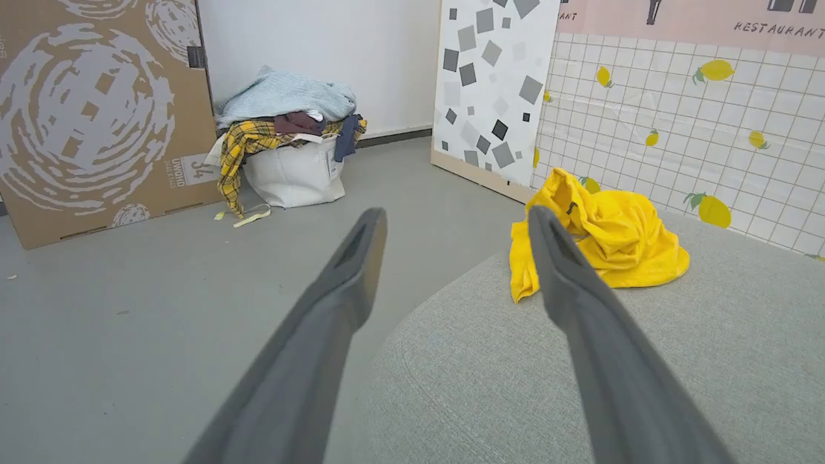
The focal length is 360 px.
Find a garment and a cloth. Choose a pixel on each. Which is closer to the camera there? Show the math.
Garment: pixel (350, 133), depth: about 126.4 cm
Cloth: pixel (282, 93), depth: about 114.1 cm
Compare the depths: 114.1 < 126.4
Answer: cloth
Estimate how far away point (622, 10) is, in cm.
98.5
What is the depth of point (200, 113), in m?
1.12
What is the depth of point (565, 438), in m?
0.25
